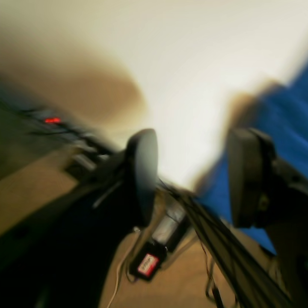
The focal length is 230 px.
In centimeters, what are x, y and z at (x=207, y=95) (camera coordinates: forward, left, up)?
(16.1, -3.8, 4.1)

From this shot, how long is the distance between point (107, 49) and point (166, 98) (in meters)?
0.05

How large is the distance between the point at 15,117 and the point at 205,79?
84.8 cm

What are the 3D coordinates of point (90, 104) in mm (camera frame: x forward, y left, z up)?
(156, 38, 31)

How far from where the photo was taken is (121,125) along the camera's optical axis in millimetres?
159

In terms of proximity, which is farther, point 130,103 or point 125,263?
point 125,263

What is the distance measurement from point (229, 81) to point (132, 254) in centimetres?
96.3

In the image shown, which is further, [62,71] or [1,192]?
[1,192]

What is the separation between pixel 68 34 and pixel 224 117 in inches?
4.36

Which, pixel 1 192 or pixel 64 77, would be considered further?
pixel 1 192

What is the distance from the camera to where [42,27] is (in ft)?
0.48

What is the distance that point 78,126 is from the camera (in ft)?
0.51

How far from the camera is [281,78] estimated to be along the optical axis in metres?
0.16

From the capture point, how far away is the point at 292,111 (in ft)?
0.54

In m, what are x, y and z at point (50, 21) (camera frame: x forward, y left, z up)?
(0.146, 0.058, 0.076)

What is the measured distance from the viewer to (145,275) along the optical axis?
894mm

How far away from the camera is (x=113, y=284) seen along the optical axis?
99.9 centimetres

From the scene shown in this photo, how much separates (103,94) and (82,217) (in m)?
0.10

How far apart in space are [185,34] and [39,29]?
0.09 meters

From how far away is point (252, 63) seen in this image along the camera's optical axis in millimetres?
159

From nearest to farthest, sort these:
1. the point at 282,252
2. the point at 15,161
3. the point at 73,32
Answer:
the point at 282,252 → the point at 73,32 → the point at 15,161

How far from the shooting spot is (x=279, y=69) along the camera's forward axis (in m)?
0.16

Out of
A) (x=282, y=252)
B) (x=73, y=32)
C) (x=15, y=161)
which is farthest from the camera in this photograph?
(x=15, y=161)
